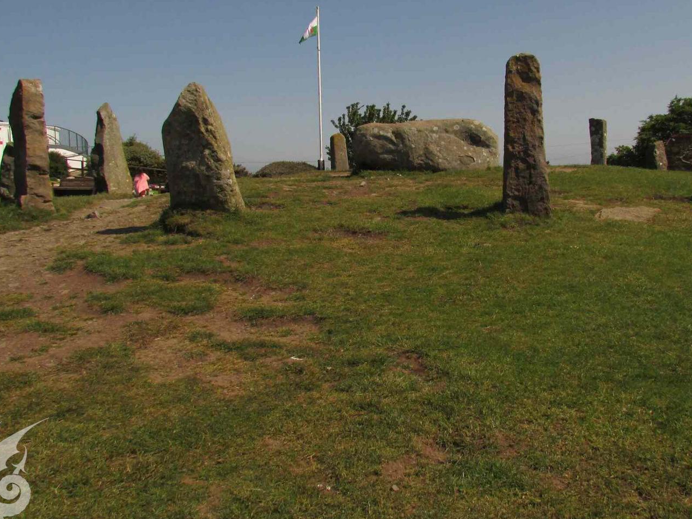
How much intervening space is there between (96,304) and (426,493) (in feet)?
19.4

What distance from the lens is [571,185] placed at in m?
15.6

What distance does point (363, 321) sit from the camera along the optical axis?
7.70 meters

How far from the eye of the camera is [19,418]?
18.6 feet

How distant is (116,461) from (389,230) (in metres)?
7.61

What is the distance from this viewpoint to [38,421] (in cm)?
557

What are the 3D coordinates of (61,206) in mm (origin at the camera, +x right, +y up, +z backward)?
(-6864, 1329, -16050)

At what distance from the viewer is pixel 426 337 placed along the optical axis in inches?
277

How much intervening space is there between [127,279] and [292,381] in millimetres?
4567

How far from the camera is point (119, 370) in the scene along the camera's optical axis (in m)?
6.67

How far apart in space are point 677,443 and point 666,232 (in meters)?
7.60

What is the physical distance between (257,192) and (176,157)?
3.41m

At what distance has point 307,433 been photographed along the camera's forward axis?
17.2 ft

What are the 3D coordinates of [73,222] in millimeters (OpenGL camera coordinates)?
(-5837, 838, -14252)

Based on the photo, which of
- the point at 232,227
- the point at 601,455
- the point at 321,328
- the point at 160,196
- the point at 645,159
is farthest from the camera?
the point at 645,159

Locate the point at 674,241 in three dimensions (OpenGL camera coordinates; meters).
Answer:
(5.77, 0.30, -10.51)

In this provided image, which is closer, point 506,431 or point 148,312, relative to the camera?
point 506,431

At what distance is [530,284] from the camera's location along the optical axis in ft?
28.5

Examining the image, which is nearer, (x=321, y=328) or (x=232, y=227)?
(x=321, y=328)

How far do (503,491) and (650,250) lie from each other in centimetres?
714

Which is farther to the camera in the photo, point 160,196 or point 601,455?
point 160,196

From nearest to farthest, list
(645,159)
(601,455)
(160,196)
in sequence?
(601,455)
(160,196)
(645,159)

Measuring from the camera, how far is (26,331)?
7.91m
